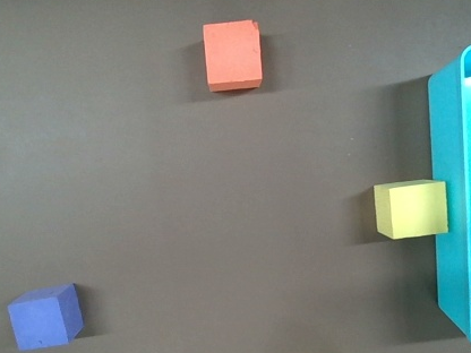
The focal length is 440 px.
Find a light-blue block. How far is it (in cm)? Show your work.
Pixel: (46, 318)
Endpoints: (39, 288), (52, 345)
Span in pixels = √((52 − 39)² + (345 − 288)²) = 58 px
Physical span ≈ 7.3 cm
Distance from the camera = focal length × physical span ÷ span in pixels = 440 × 7.3 ÷ 58 = 55.4 cm
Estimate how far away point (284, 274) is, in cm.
57.0
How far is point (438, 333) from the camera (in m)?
0.583
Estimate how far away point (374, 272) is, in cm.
56.9
